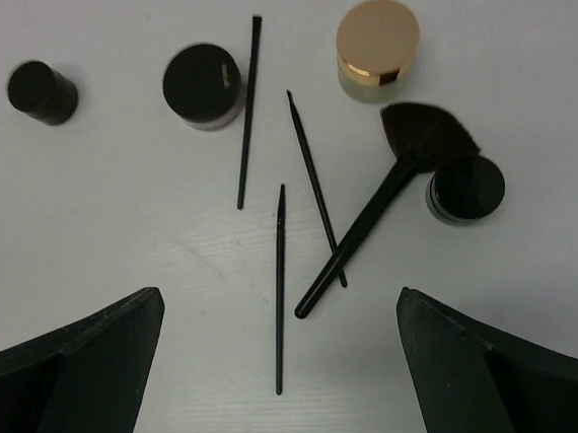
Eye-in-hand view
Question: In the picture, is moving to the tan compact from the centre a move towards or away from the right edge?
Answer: towards

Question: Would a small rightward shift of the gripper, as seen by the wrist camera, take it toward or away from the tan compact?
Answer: toward

